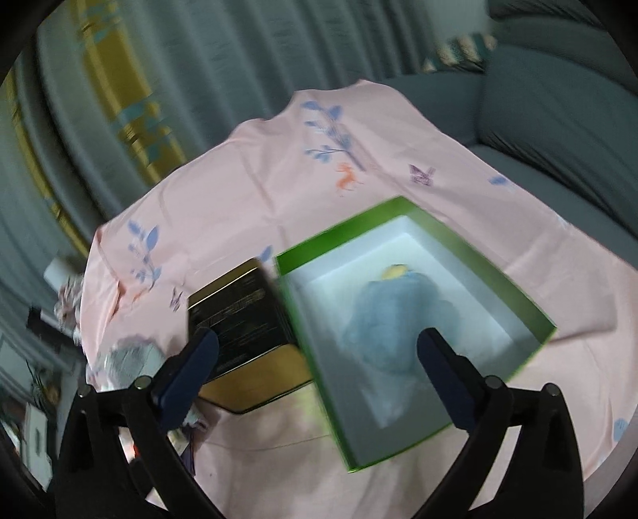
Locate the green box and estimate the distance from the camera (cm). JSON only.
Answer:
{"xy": [331, 236], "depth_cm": 33.1}

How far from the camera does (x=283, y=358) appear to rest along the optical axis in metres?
0.214

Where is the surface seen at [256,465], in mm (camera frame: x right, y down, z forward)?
(-71, 225, 194)

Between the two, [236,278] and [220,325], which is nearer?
[220,325]

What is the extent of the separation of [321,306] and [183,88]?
0.955m

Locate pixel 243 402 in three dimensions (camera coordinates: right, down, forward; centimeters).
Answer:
(-8.7, 15.9, 23.5)

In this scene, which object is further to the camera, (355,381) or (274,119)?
(274,119)

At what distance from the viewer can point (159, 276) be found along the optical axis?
0.554 m

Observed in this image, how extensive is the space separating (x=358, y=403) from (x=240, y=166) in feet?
1.747

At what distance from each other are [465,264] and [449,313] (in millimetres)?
75

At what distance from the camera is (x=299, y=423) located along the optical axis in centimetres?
22.3

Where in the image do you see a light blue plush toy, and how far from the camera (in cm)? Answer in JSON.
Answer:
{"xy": [392, 319], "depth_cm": 20.3}

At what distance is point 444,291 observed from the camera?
0.277 metres

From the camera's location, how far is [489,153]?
0.518 meters

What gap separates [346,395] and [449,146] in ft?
1.738

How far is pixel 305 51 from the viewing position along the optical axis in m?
0.713

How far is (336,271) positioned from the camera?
0.362m

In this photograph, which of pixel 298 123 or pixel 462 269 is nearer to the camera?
pixel 462 269

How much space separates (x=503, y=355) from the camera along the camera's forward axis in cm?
19.0
